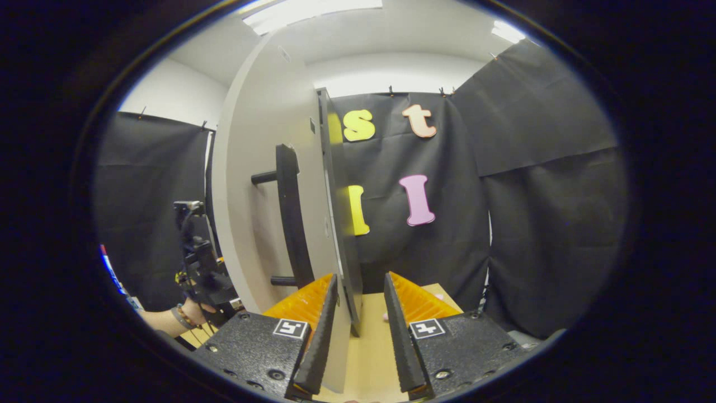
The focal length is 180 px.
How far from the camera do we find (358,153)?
445 millimetres

